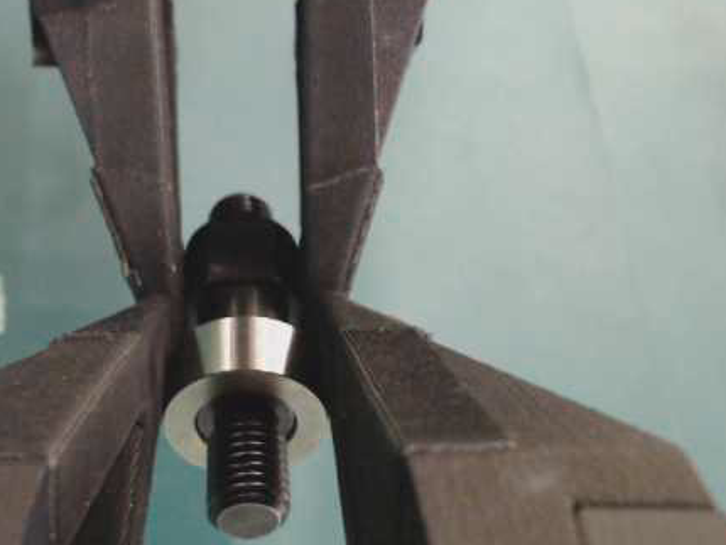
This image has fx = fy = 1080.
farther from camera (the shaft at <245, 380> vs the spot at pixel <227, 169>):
the spot at pixel <227, 169>
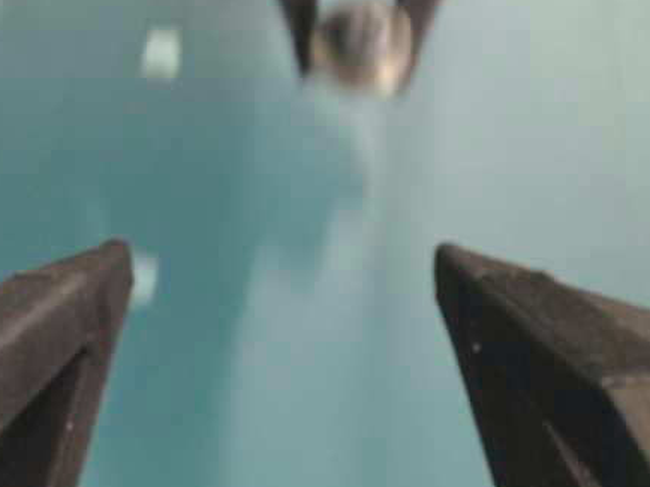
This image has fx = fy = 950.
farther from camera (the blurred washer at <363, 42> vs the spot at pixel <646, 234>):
the spot at pixel <646, 234>
